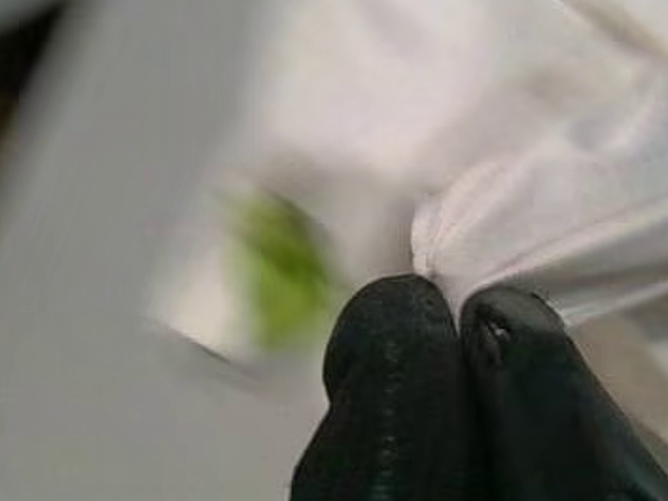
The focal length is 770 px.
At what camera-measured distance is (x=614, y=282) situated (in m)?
0.094

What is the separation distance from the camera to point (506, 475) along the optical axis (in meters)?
0.062

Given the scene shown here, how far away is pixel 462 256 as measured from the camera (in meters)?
0.094

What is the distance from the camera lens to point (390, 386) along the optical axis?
0.228 feet

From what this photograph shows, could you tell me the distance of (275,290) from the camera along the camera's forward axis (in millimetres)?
286

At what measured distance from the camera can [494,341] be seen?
75 millimetres

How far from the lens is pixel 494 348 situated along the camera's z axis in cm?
7.4

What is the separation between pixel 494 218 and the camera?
9.7 centimetres

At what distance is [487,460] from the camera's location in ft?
0.211
